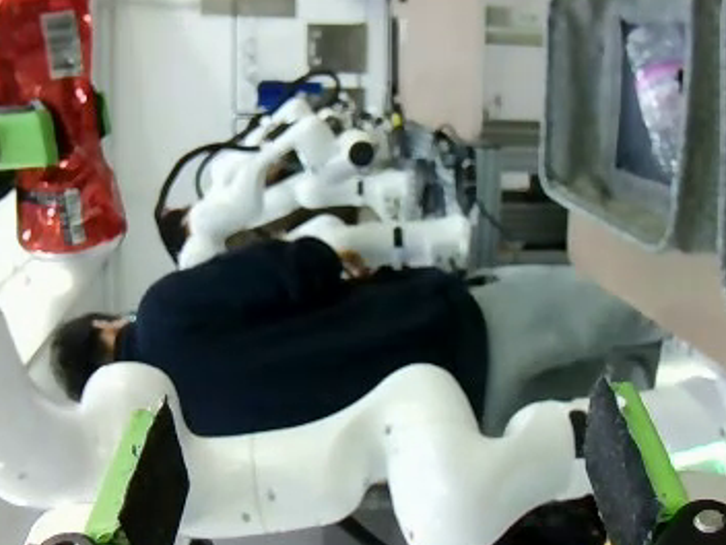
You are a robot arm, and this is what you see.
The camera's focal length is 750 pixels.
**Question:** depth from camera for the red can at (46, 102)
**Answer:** Roughly 28.1cm from the viewpoint.

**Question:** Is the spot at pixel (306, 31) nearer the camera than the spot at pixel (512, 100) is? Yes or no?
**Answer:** no

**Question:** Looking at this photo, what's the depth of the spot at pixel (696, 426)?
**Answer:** 79.8cm or so.

